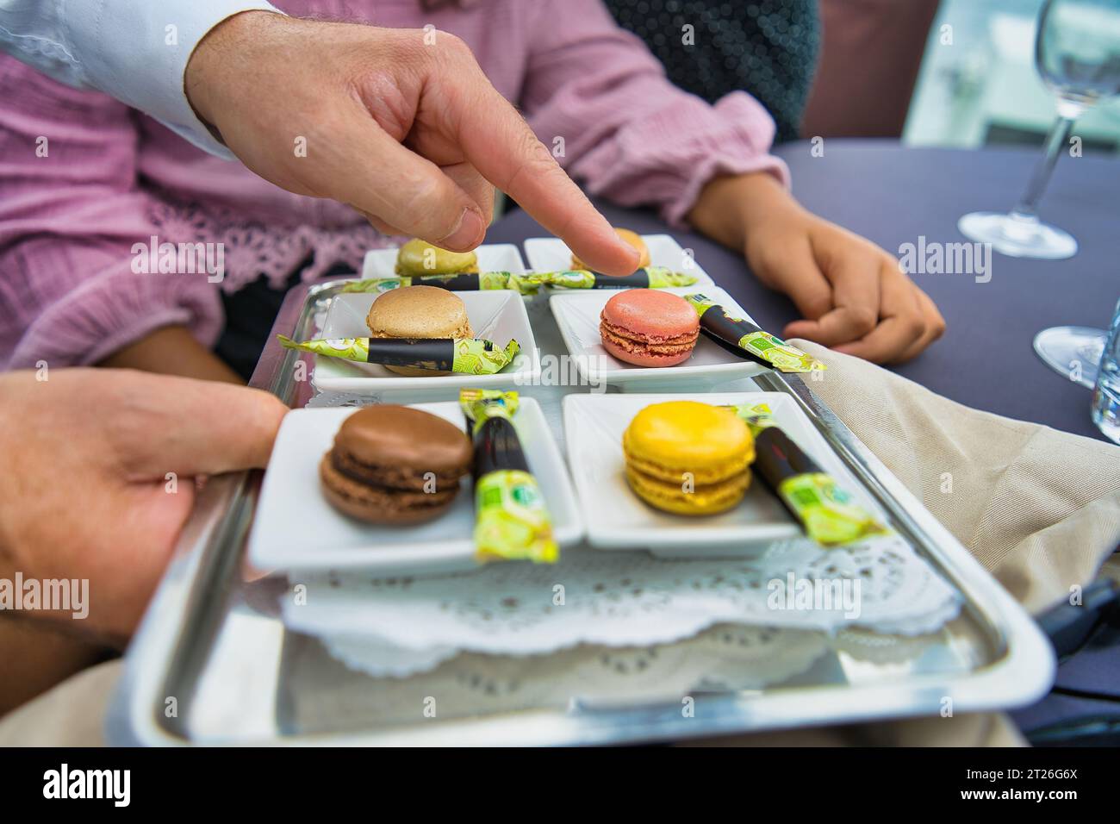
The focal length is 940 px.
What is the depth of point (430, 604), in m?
0.28
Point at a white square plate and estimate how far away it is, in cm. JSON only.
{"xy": [374, 545], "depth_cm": 29.2}
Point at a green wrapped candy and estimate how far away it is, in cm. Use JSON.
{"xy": [504, 485], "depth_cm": 29.4}
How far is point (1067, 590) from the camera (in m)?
0.29
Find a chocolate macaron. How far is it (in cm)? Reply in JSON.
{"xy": [395, 465], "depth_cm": 29.4}
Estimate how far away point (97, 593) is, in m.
0.30
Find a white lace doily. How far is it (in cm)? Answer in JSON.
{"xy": [619, 603], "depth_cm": 28.4}
